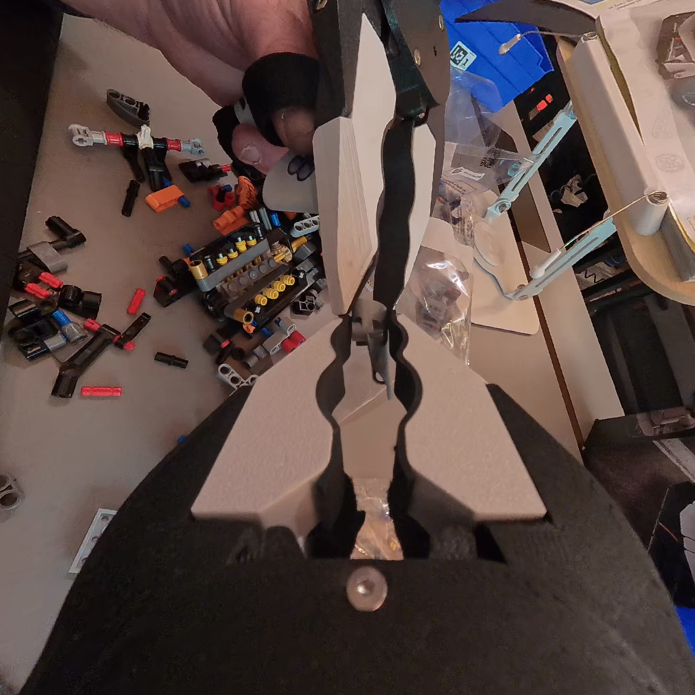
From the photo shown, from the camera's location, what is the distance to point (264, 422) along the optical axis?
8.3cm

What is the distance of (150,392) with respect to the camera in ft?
0.62

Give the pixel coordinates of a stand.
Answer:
(644, 216)

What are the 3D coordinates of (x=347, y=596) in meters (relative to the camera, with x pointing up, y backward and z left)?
(-0.035, -0.049, 0.000)

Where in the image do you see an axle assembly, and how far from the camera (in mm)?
(138, 142), 219 mm

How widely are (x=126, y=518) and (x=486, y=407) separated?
7.9 cm

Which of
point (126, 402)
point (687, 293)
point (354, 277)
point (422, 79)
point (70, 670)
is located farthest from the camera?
point (687, 293)

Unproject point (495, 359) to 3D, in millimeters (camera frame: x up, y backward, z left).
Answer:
(-14, -367, -165)

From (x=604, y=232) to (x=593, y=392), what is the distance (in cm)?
27.2

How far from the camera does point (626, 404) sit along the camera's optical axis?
3.459ft

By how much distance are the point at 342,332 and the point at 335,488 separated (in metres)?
0.06

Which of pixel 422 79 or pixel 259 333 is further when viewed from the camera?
pixel 259 333

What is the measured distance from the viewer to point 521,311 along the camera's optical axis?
42.5 centimetres

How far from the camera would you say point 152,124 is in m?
0.24

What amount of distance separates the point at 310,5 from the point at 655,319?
4.486 ft

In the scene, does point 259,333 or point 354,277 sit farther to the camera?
point 259,333

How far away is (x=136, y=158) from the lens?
0.740ft

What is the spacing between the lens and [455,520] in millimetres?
64

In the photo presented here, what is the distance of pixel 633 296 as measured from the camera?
43.29 inches
